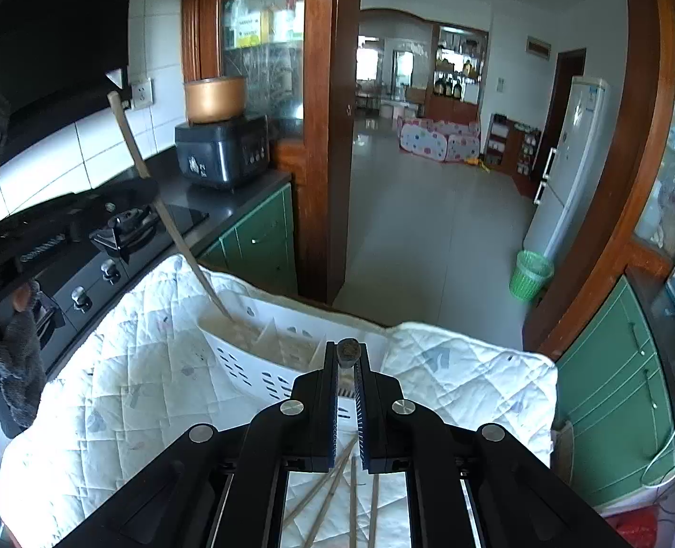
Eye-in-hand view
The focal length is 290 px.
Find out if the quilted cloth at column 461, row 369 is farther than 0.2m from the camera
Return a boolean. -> True
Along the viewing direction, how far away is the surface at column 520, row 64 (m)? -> 2.56m
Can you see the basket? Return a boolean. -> True
